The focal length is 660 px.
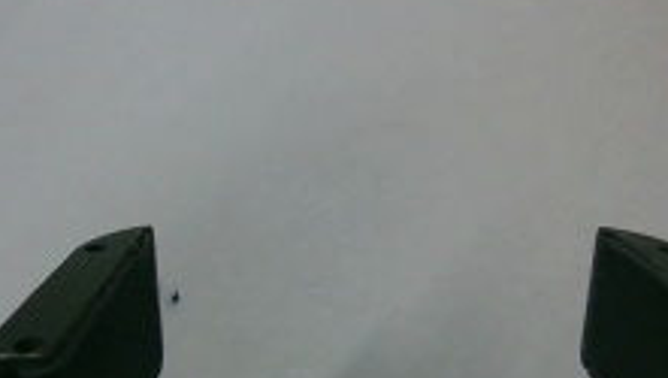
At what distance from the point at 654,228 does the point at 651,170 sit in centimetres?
1.7

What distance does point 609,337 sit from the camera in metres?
0.092

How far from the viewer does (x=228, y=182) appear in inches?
6.87

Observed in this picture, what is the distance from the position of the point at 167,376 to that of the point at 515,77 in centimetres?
12.2

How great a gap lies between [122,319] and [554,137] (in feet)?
0.422

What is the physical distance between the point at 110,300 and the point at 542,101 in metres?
0.138

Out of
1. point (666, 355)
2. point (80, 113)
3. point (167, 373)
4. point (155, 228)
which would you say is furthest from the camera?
point (80, 113)

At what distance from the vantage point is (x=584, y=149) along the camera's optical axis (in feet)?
0.562

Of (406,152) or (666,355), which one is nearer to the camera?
(666,355)

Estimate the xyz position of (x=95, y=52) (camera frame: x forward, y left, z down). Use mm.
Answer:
(206, 75, -42)

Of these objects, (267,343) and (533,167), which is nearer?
(267,343)

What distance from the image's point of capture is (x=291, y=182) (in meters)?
0.173

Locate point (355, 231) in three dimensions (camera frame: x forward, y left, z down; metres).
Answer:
(0.163, -0.005, 0.011)

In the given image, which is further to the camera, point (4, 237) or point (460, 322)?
point (4, 237)

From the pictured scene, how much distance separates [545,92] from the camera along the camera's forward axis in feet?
0.599

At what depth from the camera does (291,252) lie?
16.1 centimetres

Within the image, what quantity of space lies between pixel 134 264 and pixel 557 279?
10.2 centimetres

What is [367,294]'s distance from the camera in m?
0.153

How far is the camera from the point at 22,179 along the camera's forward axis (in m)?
0.181

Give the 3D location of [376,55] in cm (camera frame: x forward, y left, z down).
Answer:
(19.5, -1.2, -3.9)

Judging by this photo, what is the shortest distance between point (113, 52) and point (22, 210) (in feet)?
0.192

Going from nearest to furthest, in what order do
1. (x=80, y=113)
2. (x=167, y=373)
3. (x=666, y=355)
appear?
(x=666, y=355) < (x=167, y=373) < (x=80, y=113)

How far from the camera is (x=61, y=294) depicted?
7.7 centimetres
